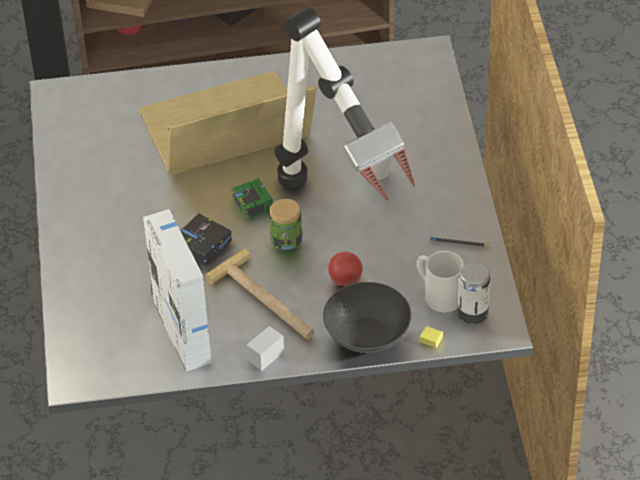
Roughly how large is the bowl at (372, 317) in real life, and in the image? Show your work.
Actual span ≈ 18.6 cm
Endpoints: (323, 317), (410, 317)
Apparent span = 410 − 323 = 87 px
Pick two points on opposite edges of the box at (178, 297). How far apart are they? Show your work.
Actual span ≈ 34.6 cm
Endpoints: (168, 210), (188, 370)
Apparent span = √((188 − 168)² + (370 − 210)²) = 161 px
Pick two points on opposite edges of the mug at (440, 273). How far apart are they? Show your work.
Actual span ≈ 13.0 cm
Endpoints: (440, 251), (440, 311)
Apparent span = 311 − 251 = 60 px
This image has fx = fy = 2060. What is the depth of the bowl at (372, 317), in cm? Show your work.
Distance = focal length × actual span / apparent span = 2060 × 18.6 / 87 = 440.4 cm
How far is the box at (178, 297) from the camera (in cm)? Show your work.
Distance = focal length × actual span / apparent span = 2060 × 34.6 / 161 = 442.7 cm
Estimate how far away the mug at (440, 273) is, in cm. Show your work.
Distance = focal length × actual span / apparent span = 2060 × 13.0 / 60 = 446.3 cm
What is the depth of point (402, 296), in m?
4.421
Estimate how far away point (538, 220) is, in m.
4.737
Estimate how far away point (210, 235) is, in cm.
459.1
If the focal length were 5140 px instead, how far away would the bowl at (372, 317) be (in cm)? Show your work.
Distance = focal length × actual span / apparent span = 5140 × 18.6 / 87 = 1098.9 cm
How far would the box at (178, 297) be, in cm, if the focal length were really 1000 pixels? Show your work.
Distance = focal length × actual span / apparent span = 1000 × 34.6 / 161 = 214.9 cm
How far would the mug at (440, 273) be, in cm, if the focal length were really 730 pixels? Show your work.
Distance = focal length × actual span / apparent span = 730 × 13.0 / 60 = 158.2 cm
